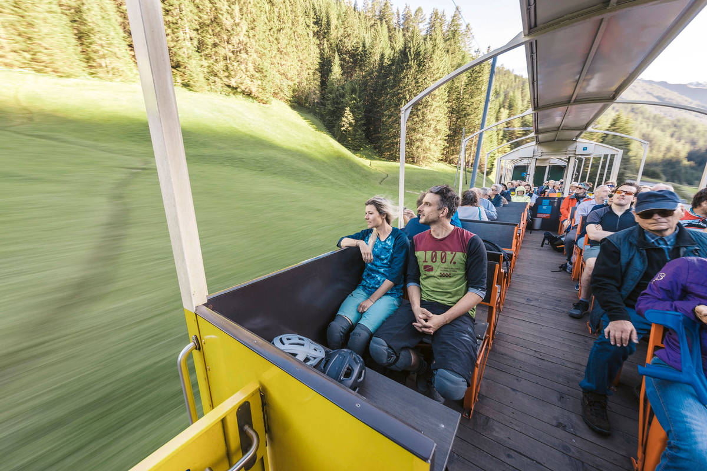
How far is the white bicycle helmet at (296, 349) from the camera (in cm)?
138.6
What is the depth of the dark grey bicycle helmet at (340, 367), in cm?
127.2
